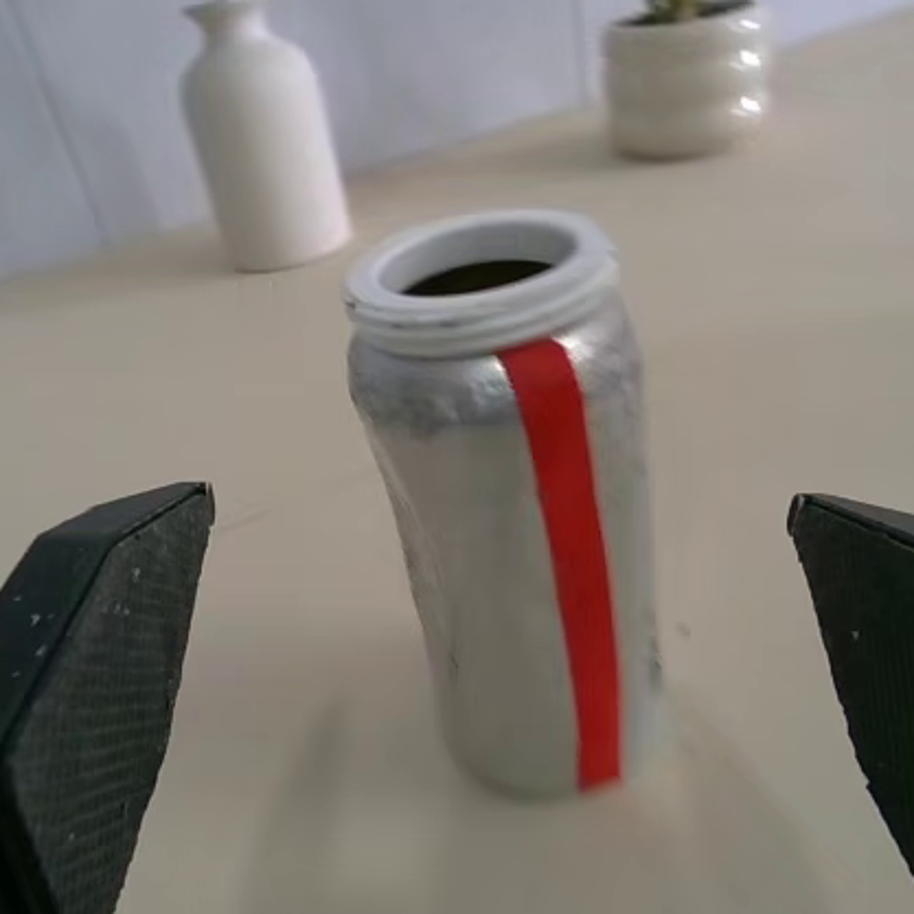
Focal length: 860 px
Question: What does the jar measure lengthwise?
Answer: Around 0.118 meters, longest side.

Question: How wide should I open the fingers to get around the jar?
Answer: The jar: about 0.047 meters.

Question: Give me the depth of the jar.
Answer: Approximately 0.144 meters.

